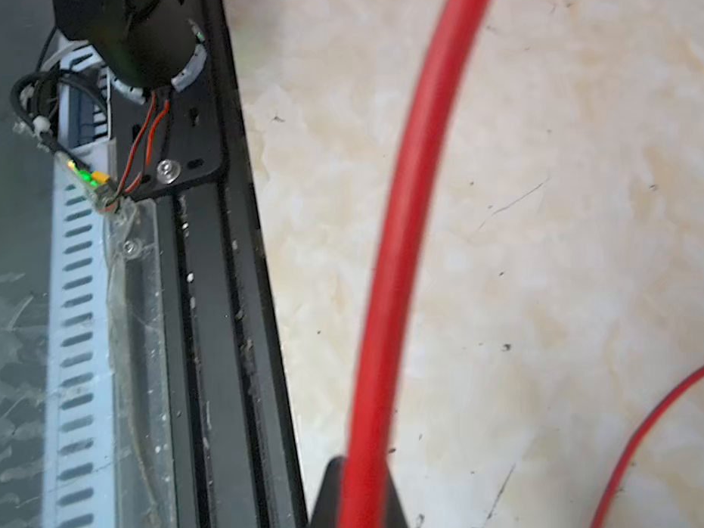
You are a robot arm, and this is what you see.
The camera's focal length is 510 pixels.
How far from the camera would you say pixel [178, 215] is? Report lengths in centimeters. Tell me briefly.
Pixel [178, 215] sits 33.0 centimeters from the camera.
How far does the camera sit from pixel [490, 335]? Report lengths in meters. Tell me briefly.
The distance between the lens and pixel [490, 335] is 0.280 meters.
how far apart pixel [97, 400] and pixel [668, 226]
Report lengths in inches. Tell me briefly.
A straight line from pixel [97, 400] to pixel [668, 226] would be 13.0 inches long.
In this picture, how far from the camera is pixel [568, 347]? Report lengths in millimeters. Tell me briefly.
Relative to the camera, pixel [568, 347] sits at a depth of 273 millimeters.
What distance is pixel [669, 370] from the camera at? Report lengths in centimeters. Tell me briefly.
The z-distance from the camera to pixel [669, 370] is 26.4 centimeters.
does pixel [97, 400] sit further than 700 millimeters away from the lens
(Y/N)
N
